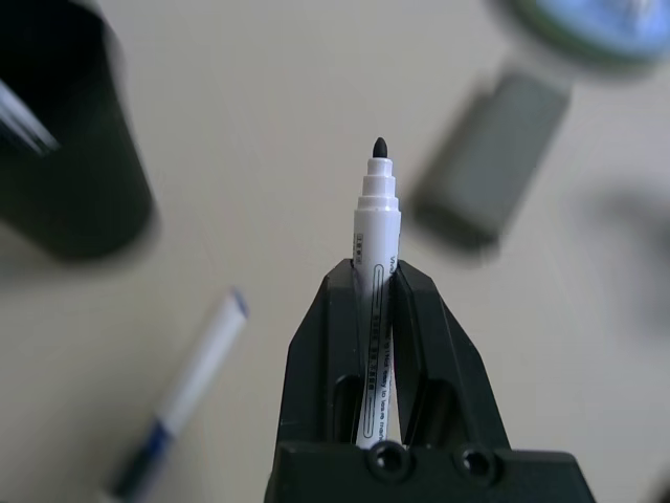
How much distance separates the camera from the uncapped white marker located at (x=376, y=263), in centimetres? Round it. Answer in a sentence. The estimated depth of the uncapped white marker located at (x=376, y=263) from the camera is 11 cm.
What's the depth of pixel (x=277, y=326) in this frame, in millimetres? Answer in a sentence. The distance from the camera to pixel (x=277, y=326) is 232 mm.
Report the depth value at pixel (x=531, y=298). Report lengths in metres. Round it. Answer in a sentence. Pixel (x=531, y=298) lies at roughly 0.26 m from the camera.
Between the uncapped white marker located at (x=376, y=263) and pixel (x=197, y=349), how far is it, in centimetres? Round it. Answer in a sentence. From pixel (x=197, y=349) to the uncapped white marker located at (x=376, y=263) it is 14 cm.
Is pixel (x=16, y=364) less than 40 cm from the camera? Yes
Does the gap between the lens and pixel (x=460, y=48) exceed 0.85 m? No
